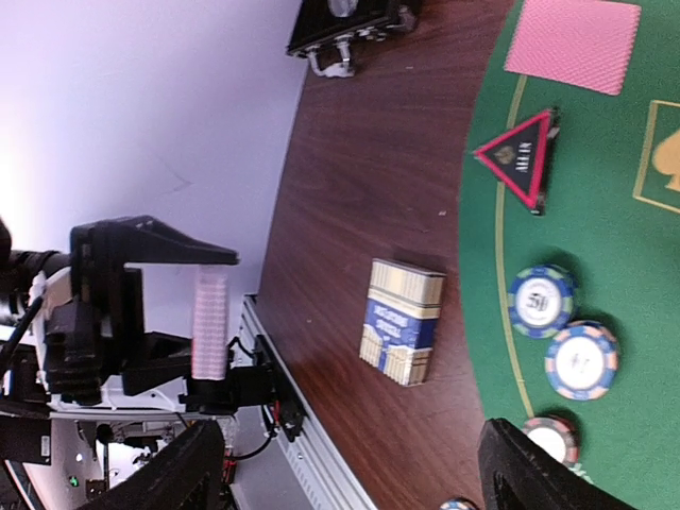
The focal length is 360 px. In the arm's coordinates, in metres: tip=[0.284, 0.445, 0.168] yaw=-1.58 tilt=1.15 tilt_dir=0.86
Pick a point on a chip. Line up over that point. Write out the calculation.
Chip: pixel (581, 358)
Going straight down, the gripper lands at: (568, 379)
Error right in the picture ≈ 0.008 m
Error up in the picture ≈ 0.011 m
Picture right, in the arm's axes = (cos(yaw), sin(yaw)) = (cos(-1.58), sin(-1.58)) = (-0.009, -1.000)
Picture up, in the arm's axes = (-sin(yaw), cos(yaw)) = (1.000, -0.009)
Move = error right × picture right + error up × picture up = 0.008 × (-0.009, -1.000) + 0.011 × (1.000, -0.009) = (0.011, -0.008) m
New position = tip + move = (0.284, 0.445) + (0.011, -0.008) = (0.295, 0.437) m
Length of the move = √(0.011² + (-0.008)²) = 0.014 m
Lined up already (within 0.02 m)? 0.014 < 0.02, so yes
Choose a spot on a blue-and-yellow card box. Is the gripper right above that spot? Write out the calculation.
Blue-and-yellow card box: pixel (405, 292)
Going straight down, the gripper lands at: (568, 379)
Error right in the picture ≈ -0.126 m
Error up in the picture ≈ 0.061 m
Picture right, in the arm's axes = (cos(yaw), sin(yaw)) = (cos(-1.58), sin(-1.58)) = (-0.009, -1.000)
Picture up, in the arm's axes = (-sin(yaw), cos(yaw)) = (1.000, -0.009)
Move = error right × picture right + error up × picture up = -0.126 × (-0.009, -1.000) + 0.061 × (1.000, -0.009) = (0.062, 0.125) m
New position = tip + move = (0.284, 0.445) + (0.062, 0.125) = (0.346, 0.570) m
Length of the move = √(0.062² + 0.125²) = 0.140 m
Lined up (within 0.02 m)? 0.140 ≥ 0.02, so no
